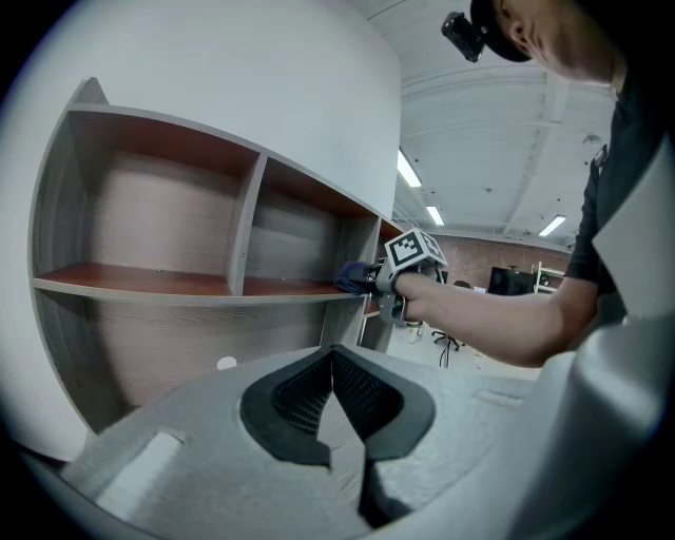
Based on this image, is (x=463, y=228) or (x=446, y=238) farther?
(x=446, y=238)

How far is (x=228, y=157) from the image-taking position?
0.193m

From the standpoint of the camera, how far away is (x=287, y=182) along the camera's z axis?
0.283 metres

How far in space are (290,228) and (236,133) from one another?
0.834 feet

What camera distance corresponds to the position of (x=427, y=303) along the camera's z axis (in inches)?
8.66

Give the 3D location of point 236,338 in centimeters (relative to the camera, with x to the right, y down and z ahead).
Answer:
(-23.8, 17.1, 32.9)

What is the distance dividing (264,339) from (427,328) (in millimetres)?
3658

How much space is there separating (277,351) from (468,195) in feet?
13.318

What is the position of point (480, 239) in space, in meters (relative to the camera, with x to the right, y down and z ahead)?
(4.412, -0.828, 3.841)

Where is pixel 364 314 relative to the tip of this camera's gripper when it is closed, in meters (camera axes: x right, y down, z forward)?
(0.072, 0.080, 0.320)

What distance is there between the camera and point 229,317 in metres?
0.311

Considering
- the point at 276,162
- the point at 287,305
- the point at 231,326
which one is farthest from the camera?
the point at 287,305

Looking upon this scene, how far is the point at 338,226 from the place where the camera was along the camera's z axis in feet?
1.609

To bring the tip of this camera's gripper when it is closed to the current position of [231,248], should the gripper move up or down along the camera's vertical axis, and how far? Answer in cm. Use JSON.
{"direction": "up", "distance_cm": 8.5}

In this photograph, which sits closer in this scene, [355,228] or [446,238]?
[355,228]

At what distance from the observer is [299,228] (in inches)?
15.87

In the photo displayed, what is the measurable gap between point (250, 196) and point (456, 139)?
8.711ft

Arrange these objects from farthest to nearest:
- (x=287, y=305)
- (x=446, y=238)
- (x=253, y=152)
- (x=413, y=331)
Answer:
(x=446, y=238) → (x=413, y=331) → (x=287, y=305) → (x=253, y=152)

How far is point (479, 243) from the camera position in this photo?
3.858 metres

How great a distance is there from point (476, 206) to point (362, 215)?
418.7 centimetres

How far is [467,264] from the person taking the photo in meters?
4.073

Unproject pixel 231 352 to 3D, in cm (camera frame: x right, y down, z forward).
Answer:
(-25.5, 21.0, 32.2)

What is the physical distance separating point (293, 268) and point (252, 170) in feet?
0.845

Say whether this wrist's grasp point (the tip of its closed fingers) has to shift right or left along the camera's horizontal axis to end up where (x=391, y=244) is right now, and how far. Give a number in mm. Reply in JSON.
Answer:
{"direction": "right", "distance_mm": 94}

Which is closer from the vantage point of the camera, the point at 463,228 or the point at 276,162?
the point at 276,162

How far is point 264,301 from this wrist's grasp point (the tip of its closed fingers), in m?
0.169

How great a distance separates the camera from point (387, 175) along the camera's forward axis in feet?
2.184
